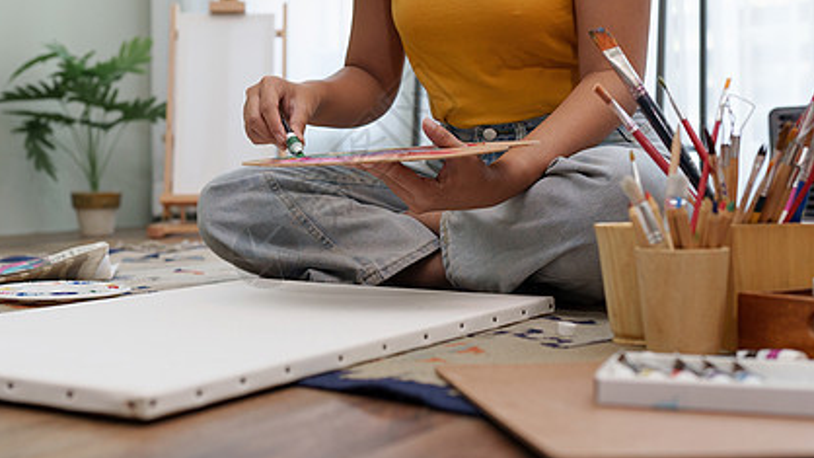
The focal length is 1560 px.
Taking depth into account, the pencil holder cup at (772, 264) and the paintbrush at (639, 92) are 0.2m apart.
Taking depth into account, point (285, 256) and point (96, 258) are 0.4m apart.
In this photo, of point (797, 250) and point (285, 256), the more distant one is point (285, 256).
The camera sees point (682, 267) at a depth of 1.4m.
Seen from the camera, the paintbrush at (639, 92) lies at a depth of 1.5m.
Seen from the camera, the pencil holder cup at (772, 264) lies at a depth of 1.5m.
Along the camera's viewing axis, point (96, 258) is 2.2m out.
